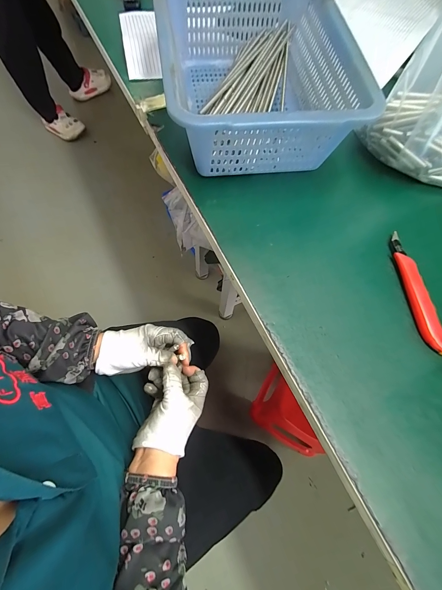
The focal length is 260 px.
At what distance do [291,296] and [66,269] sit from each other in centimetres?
151.1

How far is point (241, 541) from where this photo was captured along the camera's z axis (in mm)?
1091

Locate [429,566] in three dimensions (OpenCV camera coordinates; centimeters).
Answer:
(17.4, 22.8, 20.7)

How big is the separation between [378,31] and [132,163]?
142.9cm

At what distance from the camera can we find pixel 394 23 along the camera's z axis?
1.585ft

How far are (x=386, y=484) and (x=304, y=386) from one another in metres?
0.109

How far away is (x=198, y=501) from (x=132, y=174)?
5.625ft

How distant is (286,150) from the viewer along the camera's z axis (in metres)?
0.338

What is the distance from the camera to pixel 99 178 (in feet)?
5.445

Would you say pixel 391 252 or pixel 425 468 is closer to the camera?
pixel 425 468

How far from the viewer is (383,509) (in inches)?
8.66

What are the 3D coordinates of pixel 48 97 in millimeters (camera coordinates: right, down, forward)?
(-866, -970, 1392)

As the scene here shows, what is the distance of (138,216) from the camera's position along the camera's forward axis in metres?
1.711

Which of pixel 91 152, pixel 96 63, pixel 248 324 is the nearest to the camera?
pixel 248 324

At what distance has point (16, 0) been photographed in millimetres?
1046

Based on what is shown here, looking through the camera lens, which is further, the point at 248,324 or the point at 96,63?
the point at 96,63

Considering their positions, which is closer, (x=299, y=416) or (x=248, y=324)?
(x=299, y=416)

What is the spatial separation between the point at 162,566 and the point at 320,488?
100.6cm

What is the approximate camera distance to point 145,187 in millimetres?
1665

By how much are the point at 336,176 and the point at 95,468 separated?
1.502ft

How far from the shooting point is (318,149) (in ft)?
1.137

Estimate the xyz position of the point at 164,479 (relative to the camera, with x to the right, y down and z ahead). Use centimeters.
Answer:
(-5.9, 19.2, 25.5)

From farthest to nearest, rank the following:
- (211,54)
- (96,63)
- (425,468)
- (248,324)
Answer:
1. (96,63)
2. (248,324)
3. (211,54)
4. (425,468)
